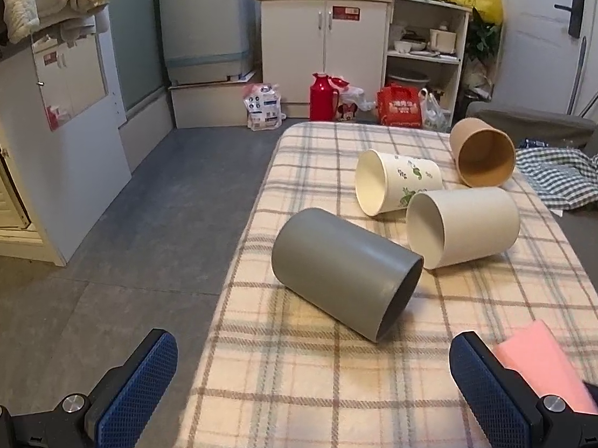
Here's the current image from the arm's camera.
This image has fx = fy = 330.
If this photo were flipped vertically, top to bottom, would the grey cup near (344,282) be on the left or right side of the cream cup near (465,226)? left
The cream cup near (465,226) would fall on which page of a book spread, right or left, if the image is printed mirrored? left
